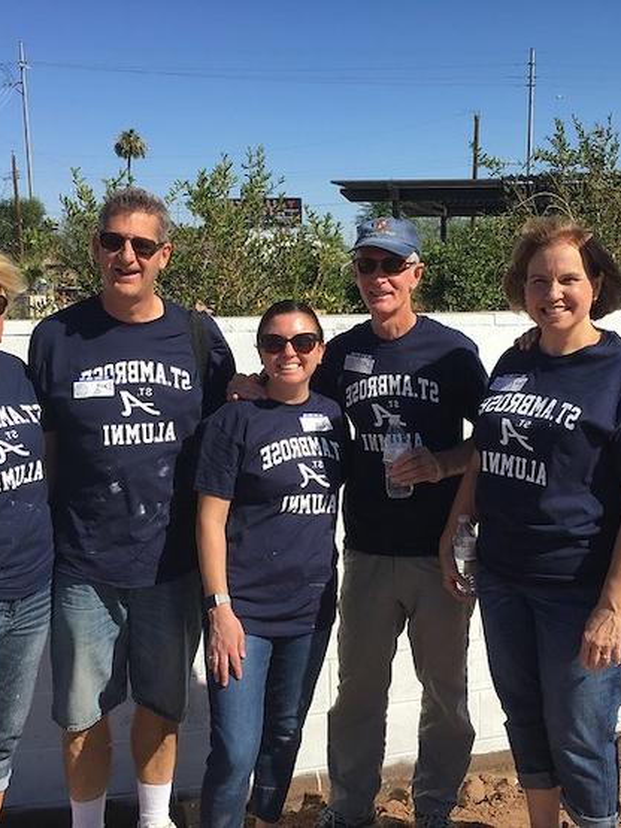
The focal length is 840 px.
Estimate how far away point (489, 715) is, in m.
3.928
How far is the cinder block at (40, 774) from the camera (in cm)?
347.9
